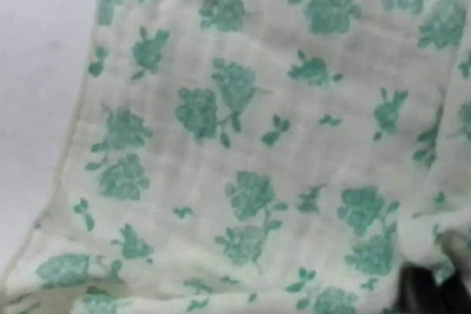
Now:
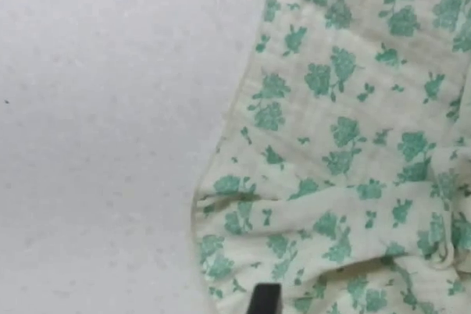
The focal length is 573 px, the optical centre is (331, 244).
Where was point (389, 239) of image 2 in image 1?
out of view
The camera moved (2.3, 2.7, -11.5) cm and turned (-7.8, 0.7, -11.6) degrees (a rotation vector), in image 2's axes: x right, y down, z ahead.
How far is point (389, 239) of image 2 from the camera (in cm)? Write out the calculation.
Match in image 1: out of view, so can't triangulate
Depth ~ 29.5 cm
